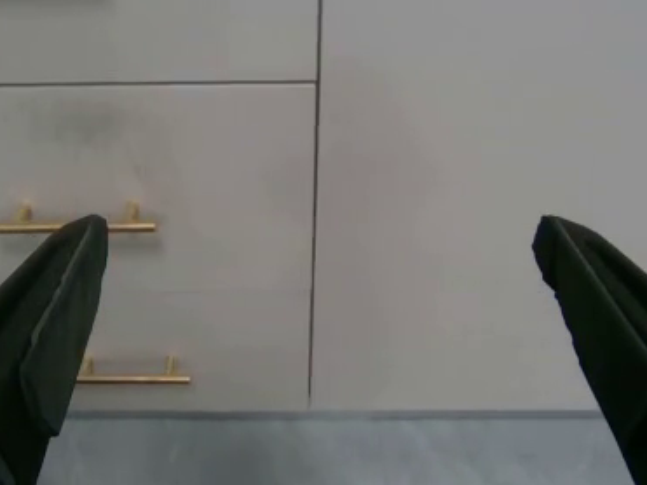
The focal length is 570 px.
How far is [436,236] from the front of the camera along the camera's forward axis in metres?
0.50

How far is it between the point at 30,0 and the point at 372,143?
24.6cm

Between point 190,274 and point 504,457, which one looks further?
point 504,457

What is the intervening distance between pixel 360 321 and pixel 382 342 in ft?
0.15

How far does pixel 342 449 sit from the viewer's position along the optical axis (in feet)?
2.50

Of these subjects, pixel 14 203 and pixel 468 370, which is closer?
pixel 14 203

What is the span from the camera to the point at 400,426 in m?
0.79

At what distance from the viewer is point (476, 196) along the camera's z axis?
1.543ft

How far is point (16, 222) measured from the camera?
18.02 inches

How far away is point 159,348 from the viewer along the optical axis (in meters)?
0.59

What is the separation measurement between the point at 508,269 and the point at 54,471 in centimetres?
63.5

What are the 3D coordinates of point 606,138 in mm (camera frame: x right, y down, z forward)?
(208, -77, 436)

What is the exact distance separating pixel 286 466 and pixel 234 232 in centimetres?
40.3

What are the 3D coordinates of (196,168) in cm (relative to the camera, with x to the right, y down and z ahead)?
(-9.9, -5.7, 43.4)

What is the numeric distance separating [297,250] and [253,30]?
0.20 m

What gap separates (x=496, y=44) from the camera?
14.89 inches

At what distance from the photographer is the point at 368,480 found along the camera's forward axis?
2.422 ft

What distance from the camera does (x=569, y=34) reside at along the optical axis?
376mm

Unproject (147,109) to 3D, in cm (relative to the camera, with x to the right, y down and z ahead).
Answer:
(-12.5, -9.4, 39.5)

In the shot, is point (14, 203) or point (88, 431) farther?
point (88, 431)

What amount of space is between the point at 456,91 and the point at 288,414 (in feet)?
1.75
